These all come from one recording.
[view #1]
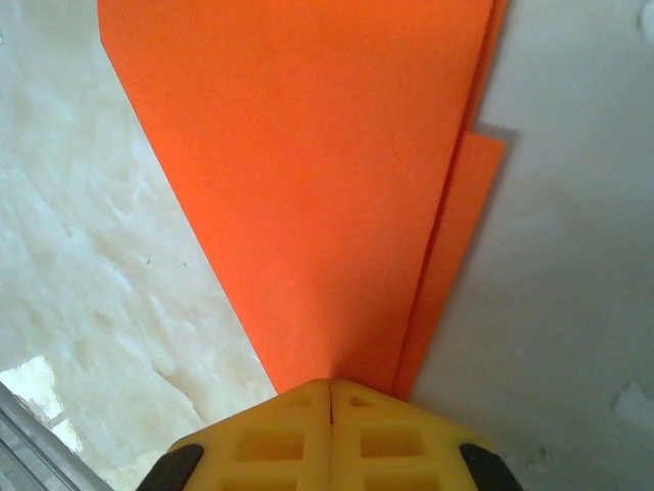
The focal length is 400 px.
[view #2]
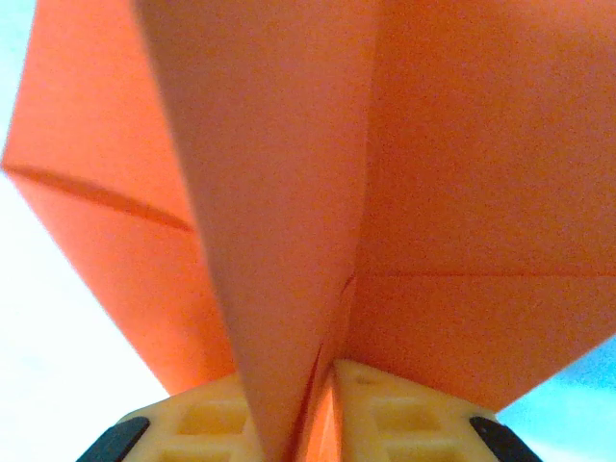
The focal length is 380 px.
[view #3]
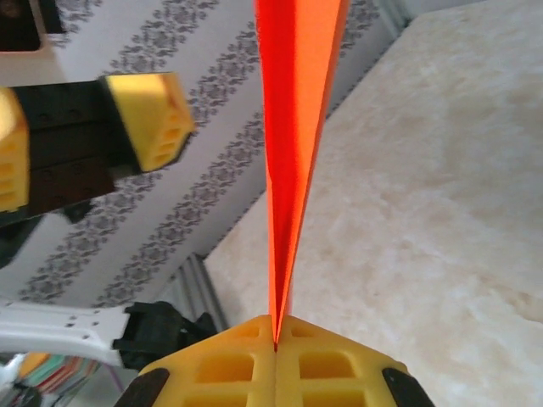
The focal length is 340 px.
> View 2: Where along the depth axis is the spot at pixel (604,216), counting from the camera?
70 mm
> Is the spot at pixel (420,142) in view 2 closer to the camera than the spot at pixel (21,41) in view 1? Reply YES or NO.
YES
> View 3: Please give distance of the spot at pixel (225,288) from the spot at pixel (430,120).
439 mm
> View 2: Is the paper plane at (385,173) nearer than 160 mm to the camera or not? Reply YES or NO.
YES
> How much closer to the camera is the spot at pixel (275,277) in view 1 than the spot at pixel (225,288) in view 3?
512 mm
